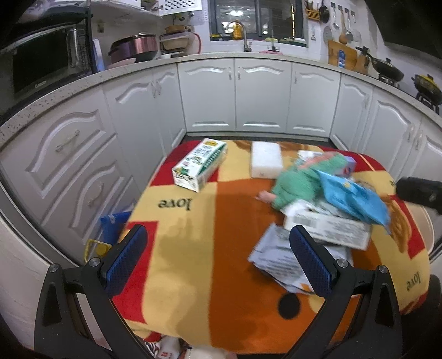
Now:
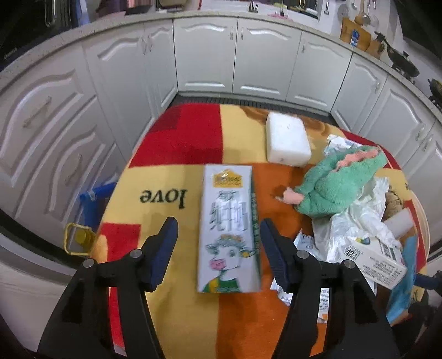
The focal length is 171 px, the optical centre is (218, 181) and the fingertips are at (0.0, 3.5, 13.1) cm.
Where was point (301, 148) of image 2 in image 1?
[275, 163]
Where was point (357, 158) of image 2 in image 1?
[315, 161]
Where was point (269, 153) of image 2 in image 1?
[251, 170]
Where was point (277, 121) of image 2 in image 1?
[257, 147]
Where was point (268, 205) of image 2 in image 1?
[252, 206]
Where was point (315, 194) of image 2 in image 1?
[283, 192]
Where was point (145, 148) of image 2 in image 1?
[161, 174]
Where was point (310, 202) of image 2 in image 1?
[280, 199]
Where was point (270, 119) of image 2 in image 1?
[253, 147]
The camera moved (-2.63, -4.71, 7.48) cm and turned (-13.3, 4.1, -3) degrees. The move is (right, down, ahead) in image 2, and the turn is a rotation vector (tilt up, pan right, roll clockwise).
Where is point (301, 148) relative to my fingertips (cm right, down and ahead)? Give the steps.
In image 1: (275, 163)
Lens distortion: too large to triangulate
Depth by eye: about 19.6 cm
Right of the camera: about 10.5 cm
Down from the camera: about -4.2 cm
Offset = (right, down, depth) - fingertips = (10.5, -4.2, 19.6) - (0.0, 3.5, 13.1) = (10.5, -7.7, 6.5) cm
Between the fingers? no
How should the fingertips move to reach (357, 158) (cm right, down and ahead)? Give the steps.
In image 1: (315, 161)
Lens distortion: too large to triangulate
Depth by eye: about 13.6 cm
Right of the camera: about 14.8 cm
Down from the camera: about -2.4 cm
Offset = (right, down, depth) - fingertips = (14.8, -2.4, 13.6) - (0.0, 3.5, 13.1) = (14.8, -5.9, 0.5) cm
Between the fingers? no
